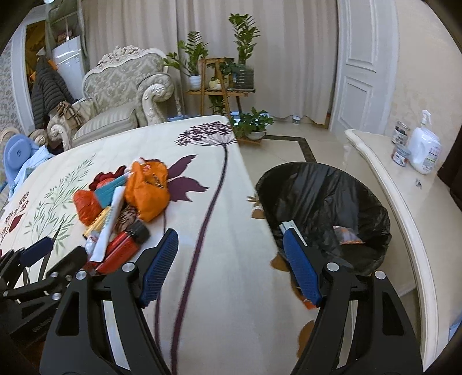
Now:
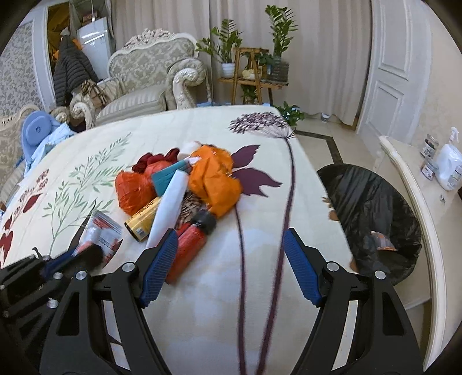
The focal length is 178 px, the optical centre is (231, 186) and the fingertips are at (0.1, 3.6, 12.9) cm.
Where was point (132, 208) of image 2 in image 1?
[88, 219]
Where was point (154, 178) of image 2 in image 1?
[97, 193]
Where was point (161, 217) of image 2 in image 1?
[107, 225]
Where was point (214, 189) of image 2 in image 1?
[140, 198]
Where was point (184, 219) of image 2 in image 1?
[122, 225]
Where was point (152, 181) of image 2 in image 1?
[96, 196]
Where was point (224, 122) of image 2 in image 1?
[173, 136]
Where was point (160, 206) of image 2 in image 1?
[106, 216]
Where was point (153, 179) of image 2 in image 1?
[96, 194]
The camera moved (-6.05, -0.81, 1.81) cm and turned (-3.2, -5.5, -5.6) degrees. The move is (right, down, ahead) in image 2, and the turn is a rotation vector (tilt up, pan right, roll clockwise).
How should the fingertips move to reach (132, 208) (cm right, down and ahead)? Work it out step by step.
Same point in image 1: (88, 219)
Lens distortion: too large to triangulate
Depth ≈ 14.8 cm
Right of the camera ≈ -9.4 cm
Down from the camera ≈ 2.1 cm
Offset = (right, down, depth) − fingertips = (-9.4, 2.1, 14.8) − (0.1, 3.6, 12.9) = (-9.5, -1.5, 1.9) cm
Between the fingers? no
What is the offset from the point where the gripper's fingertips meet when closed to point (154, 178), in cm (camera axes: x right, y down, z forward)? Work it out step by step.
Same point in image 1: (97, 193)
Lens distortion: too large to triangulate
Depth ≈ 15.3 cm
Right of the camera ≈ -7.0 cm
Down from the camera ≈ -0.7 cm
Offset = (right, down, depth) − fingertips = (-7.0, -0.7, 15.3) − (0.1, 3.6, 12.9) = (-7.1, -4.3, 2.4) cm
Between the fingers? no
